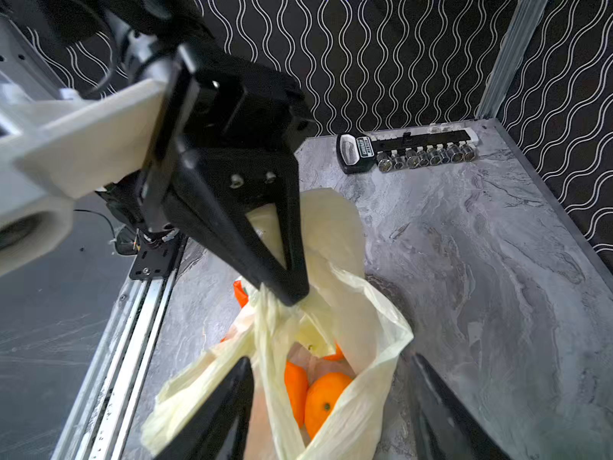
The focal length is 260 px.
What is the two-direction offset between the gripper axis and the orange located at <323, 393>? Left by 0.4 in, down by 8.0 in
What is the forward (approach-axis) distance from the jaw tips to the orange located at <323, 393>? ~4.7 in
